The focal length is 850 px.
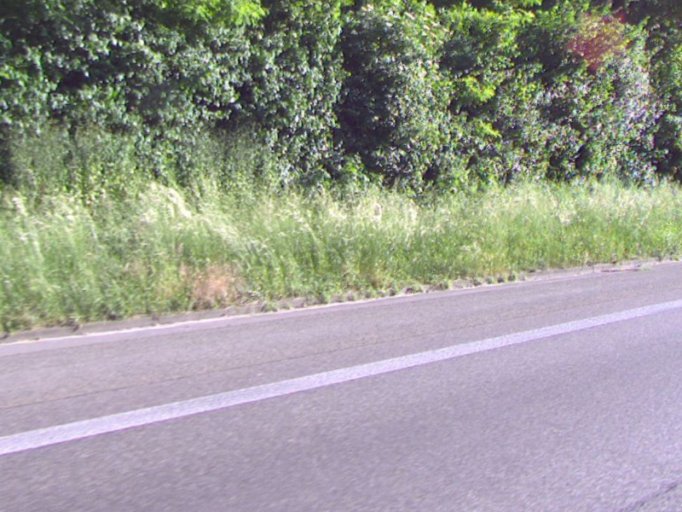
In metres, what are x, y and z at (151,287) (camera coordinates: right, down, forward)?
(-2.14, 0.34, 9.36)

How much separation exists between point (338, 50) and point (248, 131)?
10.4 feet

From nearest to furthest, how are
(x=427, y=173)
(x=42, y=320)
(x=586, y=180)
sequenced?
1. (x=42, y=320)
2. (x=427, y=173)
3. (x=586, y=180)

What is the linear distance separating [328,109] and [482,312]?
794 cm

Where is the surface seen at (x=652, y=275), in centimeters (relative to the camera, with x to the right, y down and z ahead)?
(502, 27, 1470)

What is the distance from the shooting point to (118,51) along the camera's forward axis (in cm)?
1350

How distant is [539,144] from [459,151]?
257cm

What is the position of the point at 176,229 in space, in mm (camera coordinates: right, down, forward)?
(-2013, -300, 10181)

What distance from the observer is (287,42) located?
1632 centimetres

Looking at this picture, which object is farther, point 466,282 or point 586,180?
point 586,180

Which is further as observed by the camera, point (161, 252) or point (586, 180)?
point (586, 180)

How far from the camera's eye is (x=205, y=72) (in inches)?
563

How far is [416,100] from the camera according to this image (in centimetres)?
1874

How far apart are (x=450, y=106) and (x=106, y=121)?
30.4 ft

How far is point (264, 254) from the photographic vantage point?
10.8m

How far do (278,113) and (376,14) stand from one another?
14.1ft

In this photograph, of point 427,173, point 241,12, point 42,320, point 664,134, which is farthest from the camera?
point 664,134

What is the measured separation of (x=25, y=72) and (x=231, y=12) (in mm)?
4327

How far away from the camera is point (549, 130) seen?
2287cm

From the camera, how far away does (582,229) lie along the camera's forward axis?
54.1 ft

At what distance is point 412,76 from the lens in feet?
60.4

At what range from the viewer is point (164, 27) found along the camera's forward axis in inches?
572
